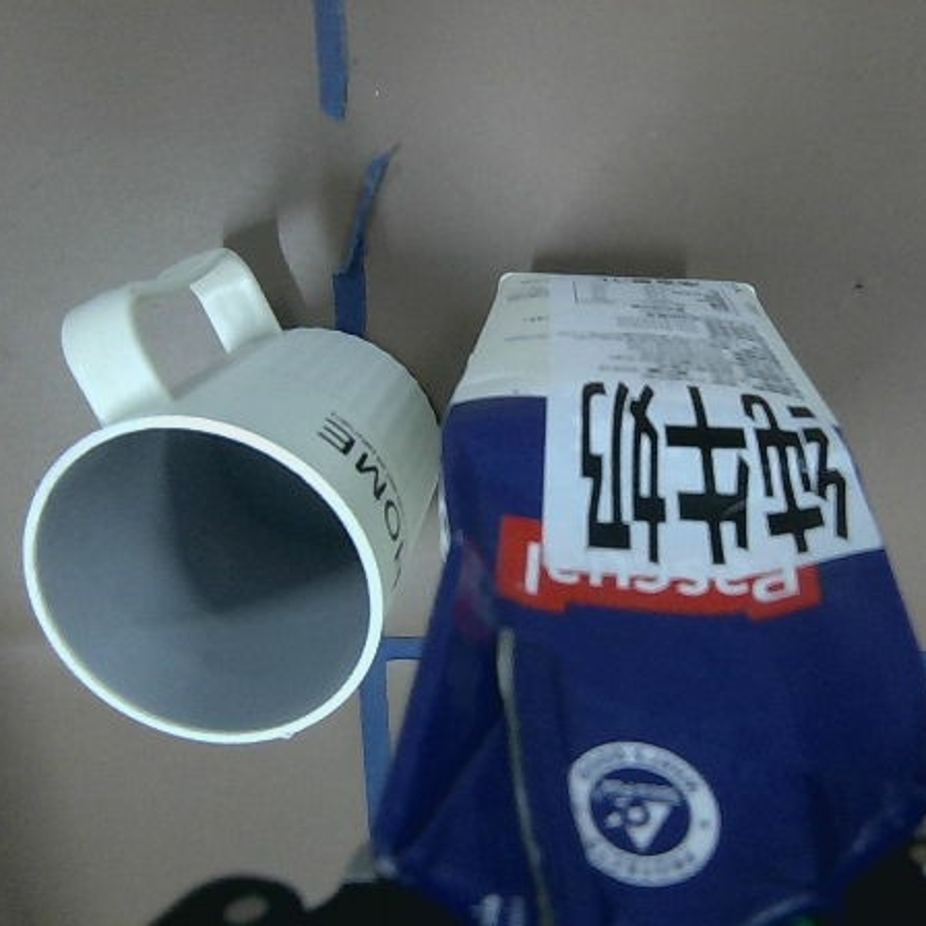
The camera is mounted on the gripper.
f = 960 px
**In the tool frame, where vertically is the cup compared with the gripper's line of pointing (m)? Round it.**
Up: 0.01 m

**Is the cup left or right of the robot hand?
A) right
B) left**
B) left

**How much approach distance remains between the fingertips and the cup?
A) 0.13 m
B) 0.03 m
C) 0.02 m
D) 0.06 m**
A) 0.13 m

